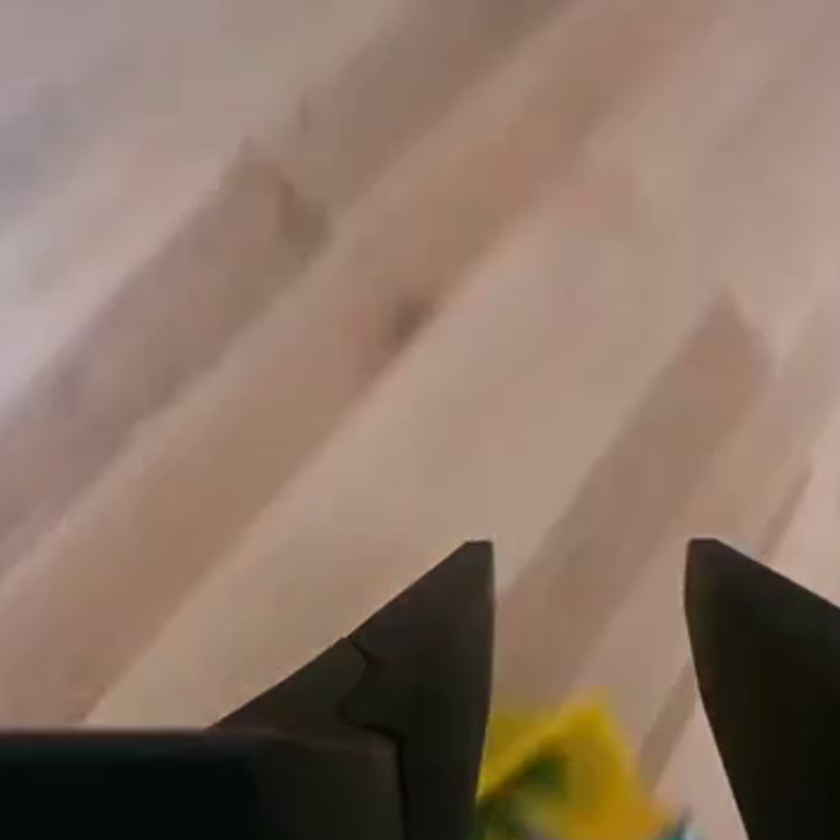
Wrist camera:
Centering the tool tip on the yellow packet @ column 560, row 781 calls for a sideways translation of 0.001 m to the left.
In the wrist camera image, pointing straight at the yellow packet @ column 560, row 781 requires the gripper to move down.
